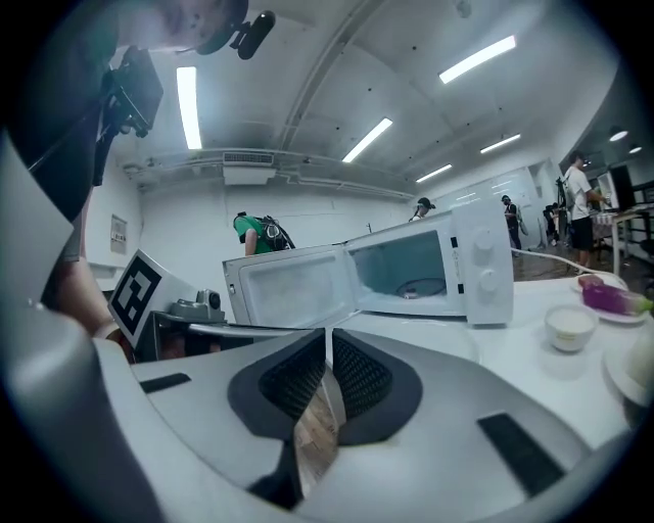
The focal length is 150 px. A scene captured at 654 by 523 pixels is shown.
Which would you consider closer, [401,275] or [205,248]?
[401,275]

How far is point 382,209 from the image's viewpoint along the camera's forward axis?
483.7 centimetres

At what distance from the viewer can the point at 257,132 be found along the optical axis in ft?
7.440

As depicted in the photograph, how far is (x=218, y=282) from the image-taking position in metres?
2.575

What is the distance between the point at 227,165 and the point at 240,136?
0.626 meters

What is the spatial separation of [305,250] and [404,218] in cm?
575.4

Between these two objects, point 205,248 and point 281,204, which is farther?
point 281,204

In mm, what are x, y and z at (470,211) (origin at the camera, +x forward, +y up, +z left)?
(221, 82, -259)

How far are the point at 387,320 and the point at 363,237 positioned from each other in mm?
258

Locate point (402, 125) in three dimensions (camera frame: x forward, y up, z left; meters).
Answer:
(2.681, 2.979, -1.632)

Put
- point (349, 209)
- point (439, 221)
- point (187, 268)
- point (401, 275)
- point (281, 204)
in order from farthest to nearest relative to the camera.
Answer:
point (349, 209) > point (281, 204) > point (187, 268) > point (401, 275) > point (439, 221)

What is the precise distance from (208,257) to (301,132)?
3132 mm

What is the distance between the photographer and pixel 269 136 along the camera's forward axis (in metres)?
2.445

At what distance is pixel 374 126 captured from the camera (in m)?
2.085

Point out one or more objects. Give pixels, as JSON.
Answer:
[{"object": "roller ring", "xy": [419, 289]}]

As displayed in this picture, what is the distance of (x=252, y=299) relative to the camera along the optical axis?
329 mm

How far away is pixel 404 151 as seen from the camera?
3641 mm

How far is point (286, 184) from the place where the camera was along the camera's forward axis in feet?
11.479
